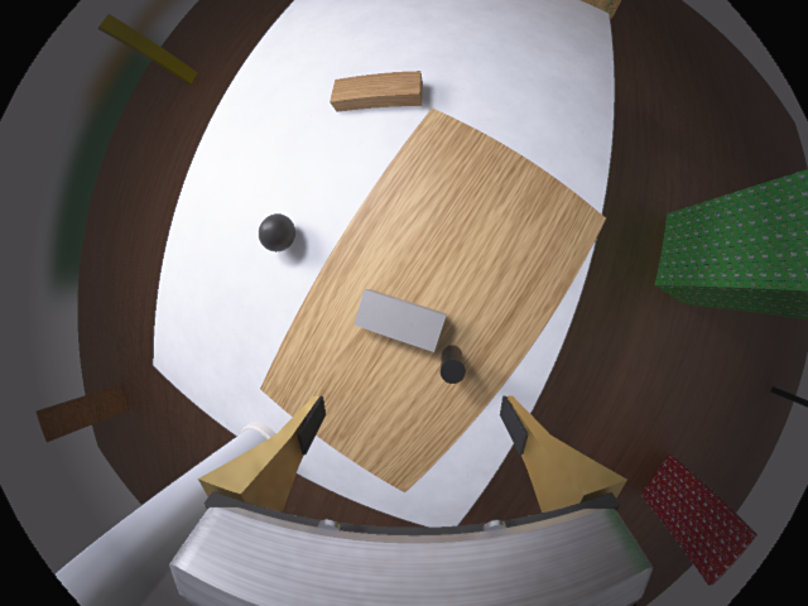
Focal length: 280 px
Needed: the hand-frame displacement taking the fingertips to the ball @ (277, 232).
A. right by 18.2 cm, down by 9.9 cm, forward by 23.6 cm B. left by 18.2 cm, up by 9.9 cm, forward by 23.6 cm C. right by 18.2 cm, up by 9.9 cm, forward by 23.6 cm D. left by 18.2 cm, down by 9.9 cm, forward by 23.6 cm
B

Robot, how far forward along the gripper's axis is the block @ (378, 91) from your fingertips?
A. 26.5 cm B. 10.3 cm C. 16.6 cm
A

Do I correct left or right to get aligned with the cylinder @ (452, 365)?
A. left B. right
B

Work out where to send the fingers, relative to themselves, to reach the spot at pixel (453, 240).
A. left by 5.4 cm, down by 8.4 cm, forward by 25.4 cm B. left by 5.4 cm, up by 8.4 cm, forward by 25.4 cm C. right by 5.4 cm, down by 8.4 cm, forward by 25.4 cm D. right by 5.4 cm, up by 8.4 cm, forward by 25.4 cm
D

